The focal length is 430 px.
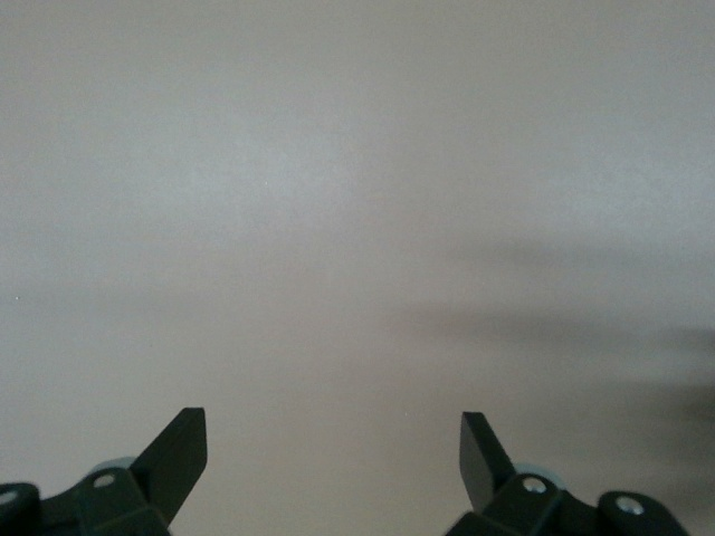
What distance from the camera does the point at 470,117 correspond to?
51.5 cm

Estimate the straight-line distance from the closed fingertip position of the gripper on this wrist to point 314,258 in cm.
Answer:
39.9

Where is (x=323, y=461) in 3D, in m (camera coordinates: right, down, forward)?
(-0.051, 0.259, 0.591)

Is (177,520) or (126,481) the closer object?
(126,481)

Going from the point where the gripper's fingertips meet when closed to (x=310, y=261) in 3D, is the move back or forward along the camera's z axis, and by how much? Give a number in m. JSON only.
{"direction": "forward", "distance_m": 0.389}

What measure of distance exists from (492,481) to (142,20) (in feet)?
2.061

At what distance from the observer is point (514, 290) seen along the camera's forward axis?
0.540 m

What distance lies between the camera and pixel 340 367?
570 millimetres

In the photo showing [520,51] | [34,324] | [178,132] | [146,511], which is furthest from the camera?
[34,324]

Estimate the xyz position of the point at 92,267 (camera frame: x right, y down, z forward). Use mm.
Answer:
(-360, -7, 575)

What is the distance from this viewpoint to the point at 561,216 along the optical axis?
52.4 centimetres

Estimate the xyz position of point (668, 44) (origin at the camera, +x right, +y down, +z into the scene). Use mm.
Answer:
(350, -260, 489)

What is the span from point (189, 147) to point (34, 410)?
0.437 meters

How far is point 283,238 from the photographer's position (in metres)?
0.551

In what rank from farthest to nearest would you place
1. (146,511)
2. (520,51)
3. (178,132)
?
(178,132), (520,51), (146,511)

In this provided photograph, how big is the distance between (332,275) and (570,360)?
0.321m

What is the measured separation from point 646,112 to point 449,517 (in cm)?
57.1

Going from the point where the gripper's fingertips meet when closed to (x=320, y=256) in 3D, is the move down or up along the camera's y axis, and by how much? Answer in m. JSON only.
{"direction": "up", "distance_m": 0.083}

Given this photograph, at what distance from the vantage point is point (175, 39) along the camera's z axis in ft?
1.727

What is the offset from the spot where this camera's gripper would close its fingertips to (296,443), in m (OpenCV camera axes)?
(-0.078, 0.172, 0.425)

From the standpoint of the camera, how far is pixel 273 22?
0.516m

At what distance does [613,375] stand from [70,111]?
770 millimetres

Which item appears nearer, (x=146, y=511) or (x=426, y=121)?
(x=146, y=511)

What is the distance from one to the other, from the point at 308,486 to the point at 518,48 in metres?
0.621

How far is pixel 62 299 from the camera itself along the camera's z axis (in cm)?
58.5

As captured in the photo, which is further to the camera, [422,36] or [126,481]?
[422,36]

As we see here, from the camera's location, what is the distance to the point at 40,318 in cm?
59.0
